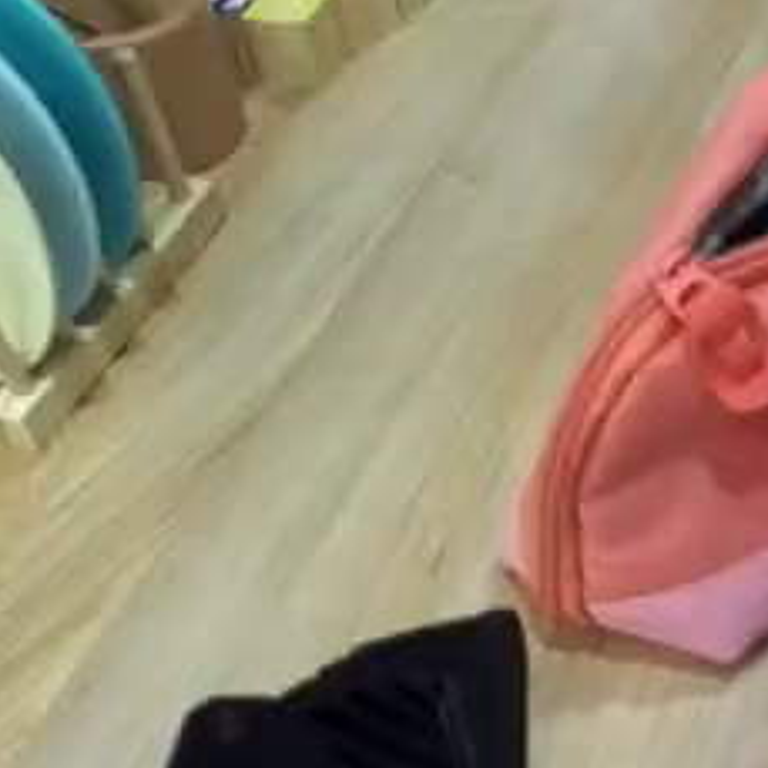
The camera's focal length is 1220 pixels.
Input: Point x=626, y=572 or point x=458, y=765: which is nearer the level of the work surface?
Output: Point x=626, y=572.
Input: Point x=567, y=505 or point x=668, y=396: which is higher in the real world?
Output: Point x=668, y=396.
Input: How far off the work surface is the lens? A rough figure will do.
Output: Approximately 11 inches.
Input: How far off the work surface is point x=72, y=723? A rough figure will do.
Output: Approximately 0 inches.
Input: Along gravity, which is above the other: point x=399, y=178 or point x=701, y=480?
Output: Point x=701, y=480.
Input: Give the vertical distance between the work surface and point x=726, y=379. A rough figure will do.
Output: Approximately 3 inches.
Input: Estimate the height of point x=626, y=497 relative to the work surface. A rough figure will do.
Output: Approximately 2 inches.
